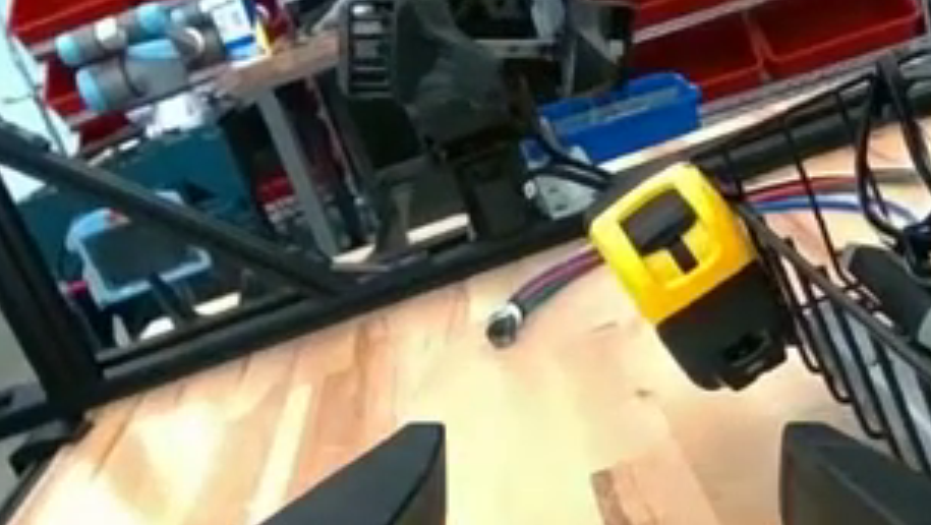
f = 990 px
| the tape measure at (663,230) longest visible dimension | 85 mm |
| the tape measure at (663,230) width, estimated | 48 mm |
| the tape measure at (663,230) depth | 361 mm |
